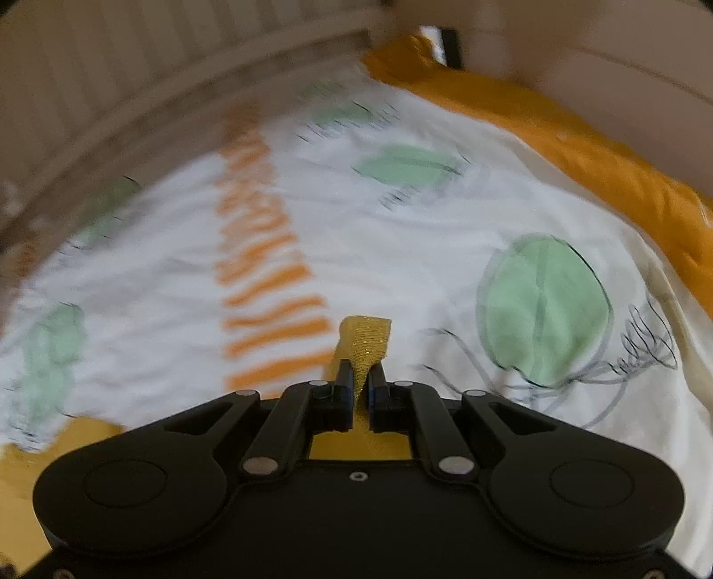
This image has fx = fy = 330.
- in the picture how much farther away pixel x=106, y=129 is than pixel x=139, y=527
Spell it out.
- Sixty-eight centimetres.
- How far is the orange cloth at x=601, y=155 to pixel x=242, y=144? Spell it out.
- Fifty-nine centimetres.
- Is it pixel x=109, y=136 or pixel x=416, y=219 that's farther from the camera?
- Pixel x=109, y=136.
